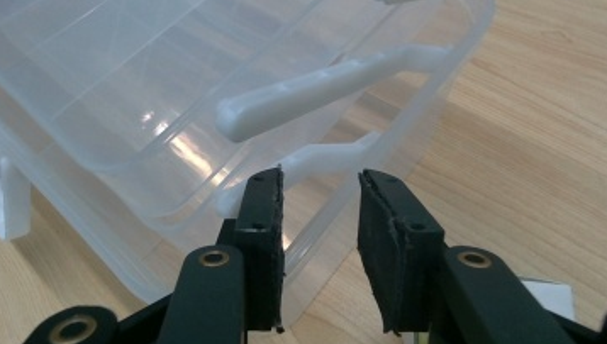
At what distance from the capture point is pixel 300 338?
0.186 metres

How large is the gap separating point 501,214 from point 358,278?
9.1 cm

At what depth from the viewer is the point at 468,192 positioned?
0.223m

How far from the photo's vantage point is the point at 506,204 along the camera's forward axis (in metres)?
0.217

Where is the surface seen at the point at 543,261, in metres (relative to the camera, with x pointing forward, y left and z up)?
(0.199, -0.127, -0.048)

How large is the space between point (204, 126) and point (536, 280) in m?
0.222

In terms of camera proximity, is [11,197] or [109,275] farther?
[109,275]

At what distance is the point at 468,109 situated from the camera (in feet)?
0.836

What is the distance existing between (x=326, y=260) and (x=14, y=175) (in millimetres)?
152

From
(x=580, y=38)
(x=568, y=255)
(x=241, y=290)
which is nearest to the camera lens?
(x=241, y=290)

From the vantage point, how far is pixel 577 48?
0.277 meters

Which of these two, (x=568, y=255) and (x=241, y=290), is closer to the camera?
(x=241, y=290)

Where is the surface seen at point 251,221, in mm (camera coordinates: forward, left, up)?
(81, 11, -11)

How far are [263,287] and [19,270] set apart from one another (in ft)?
0.710

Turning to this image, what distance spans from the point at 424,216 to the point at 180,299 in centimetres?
5.3

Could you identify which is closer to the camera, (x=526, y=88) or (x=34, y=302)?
(x=34, y=302)

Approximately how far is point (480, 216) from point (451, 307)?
0.544 feet

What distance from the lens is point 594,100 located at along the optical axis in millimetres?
252

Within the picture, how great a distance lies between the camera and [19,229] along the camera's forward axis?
169 mm

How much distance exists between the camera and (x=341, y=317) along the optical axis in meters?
0.190

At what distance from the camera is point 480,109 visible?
0.834 ft

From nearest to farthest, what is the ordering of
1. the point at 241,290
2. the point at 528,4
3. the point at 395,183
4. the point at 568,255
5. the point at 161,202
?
the point at 241,290 < the point at 395,183 < the point at 568,255 < the point at 161,202 < the point at 528,4

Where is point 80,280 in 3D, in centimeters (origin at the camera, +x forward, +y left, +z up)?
(20.9, 13.1, -6.4)
